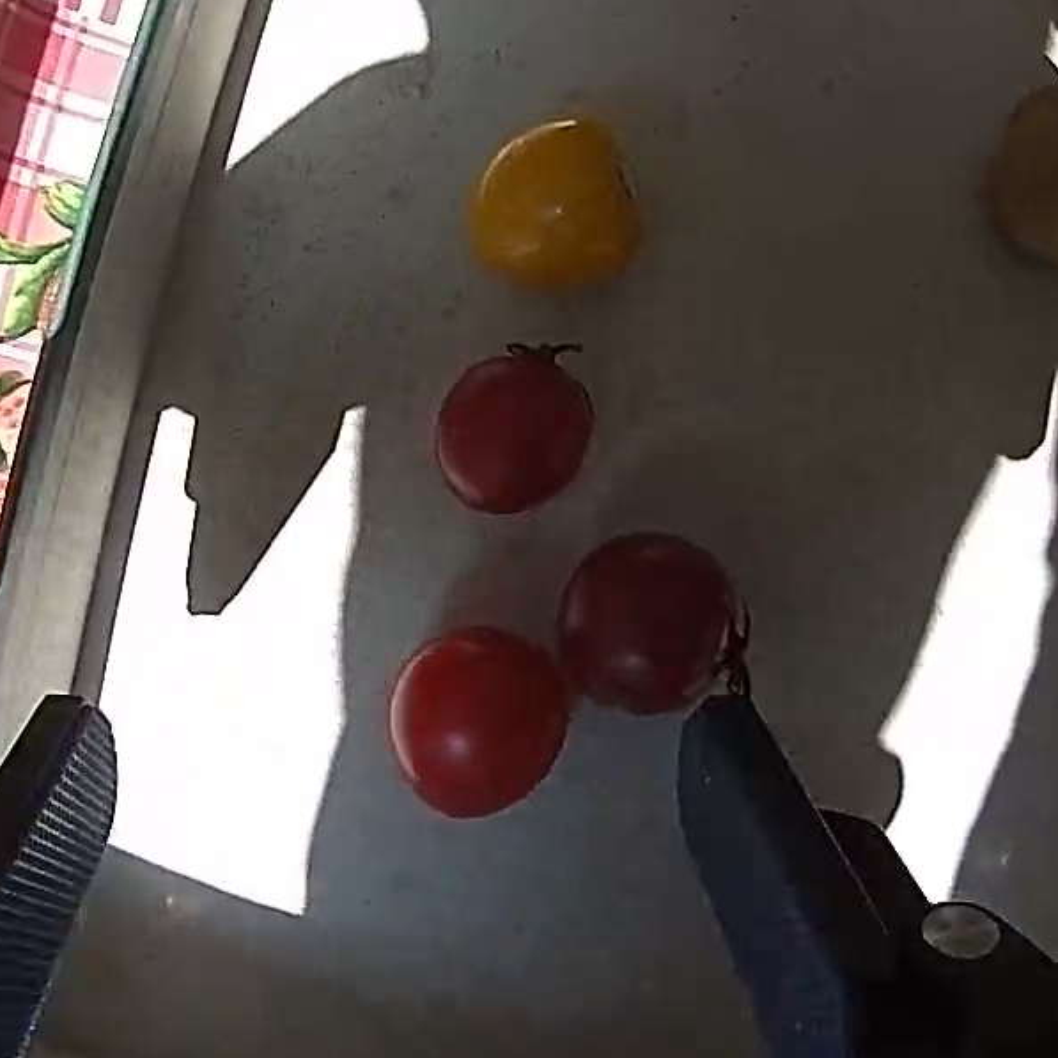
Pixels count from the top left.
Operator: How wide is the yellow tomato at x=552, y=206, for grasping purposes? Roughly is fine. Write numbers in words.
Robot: Two centimetres.
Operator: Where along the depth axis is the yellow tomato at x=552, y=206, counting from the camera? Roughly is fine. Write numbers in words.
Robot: Fourteen centimetres.
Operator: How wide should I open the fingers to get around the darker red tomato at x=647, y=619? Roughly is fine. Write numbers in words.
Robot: Two centimetres.
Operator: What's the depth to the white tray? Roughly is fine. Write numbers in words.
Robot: Fourteen centimetres.
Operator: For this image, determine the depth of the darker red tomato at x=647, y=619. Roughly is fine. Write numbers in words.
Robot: Thirteen centimetres.
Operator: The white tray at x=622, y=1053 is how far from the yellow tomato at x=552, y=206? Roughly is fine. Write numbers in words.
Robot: Twelve centimetres.
